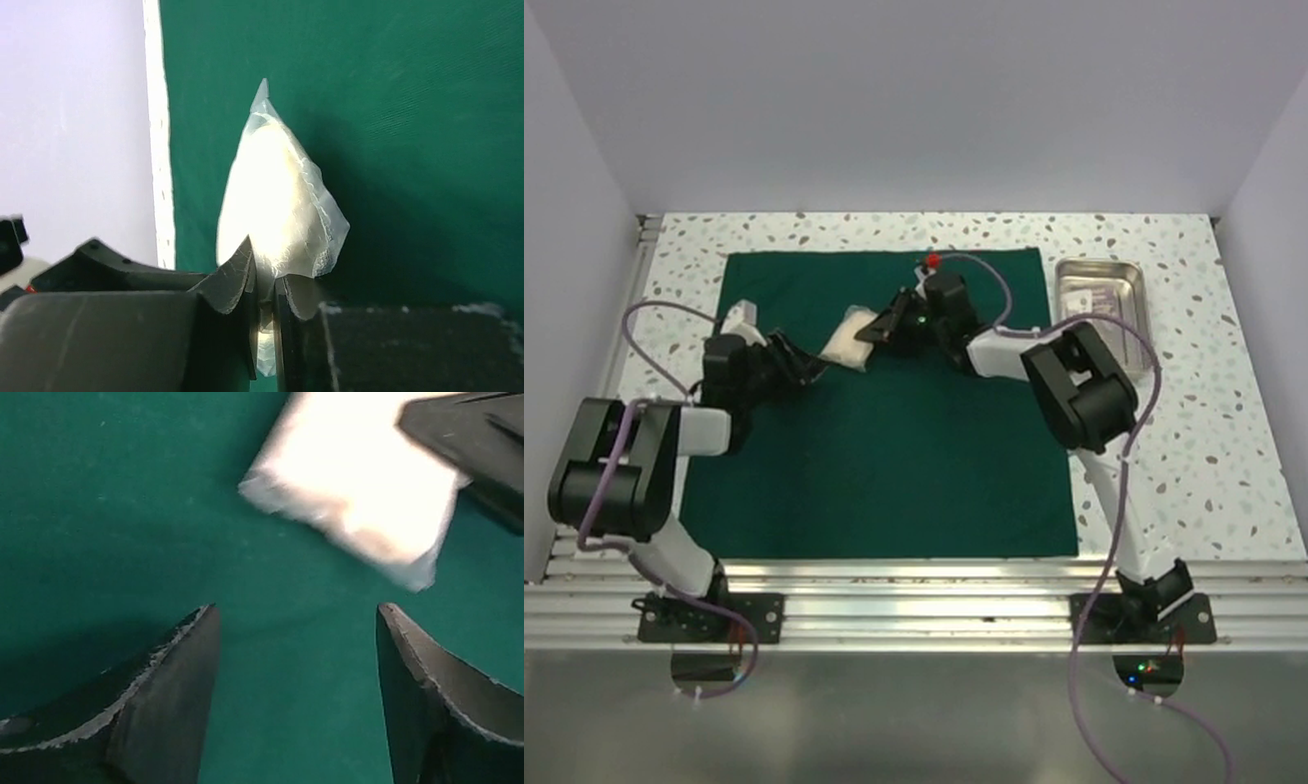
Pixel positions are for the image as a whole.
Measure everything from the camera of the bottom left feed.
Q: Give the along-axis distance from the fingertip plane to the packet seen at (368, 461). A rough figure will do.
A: 6 cm.
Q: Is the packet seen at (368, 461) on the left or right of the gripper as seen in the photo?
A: Right.
